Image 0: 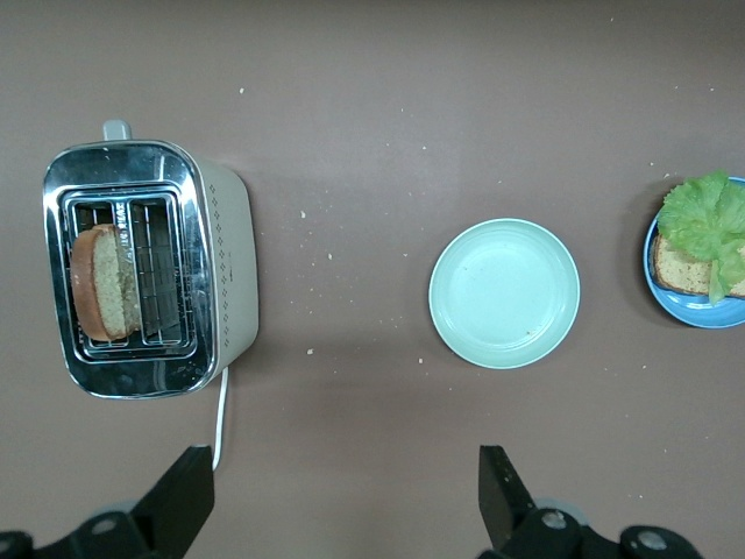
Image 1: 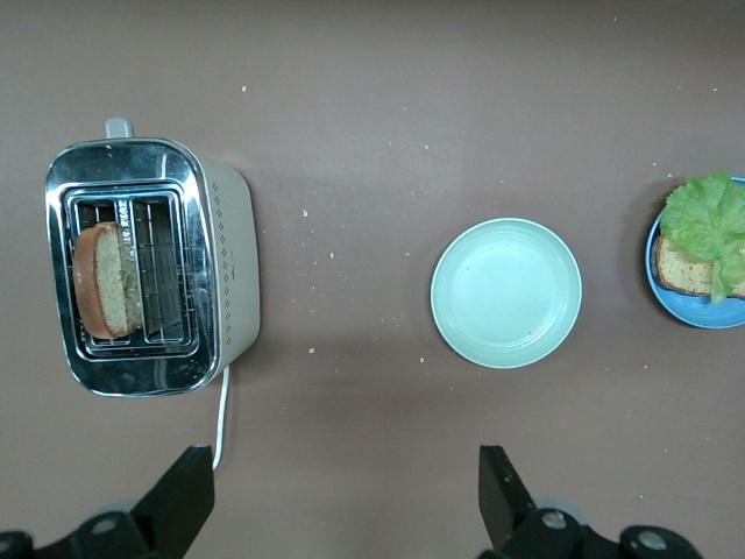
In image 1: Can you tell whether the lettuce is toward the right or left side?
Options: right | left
right
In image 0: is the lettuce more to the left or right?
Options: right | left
right
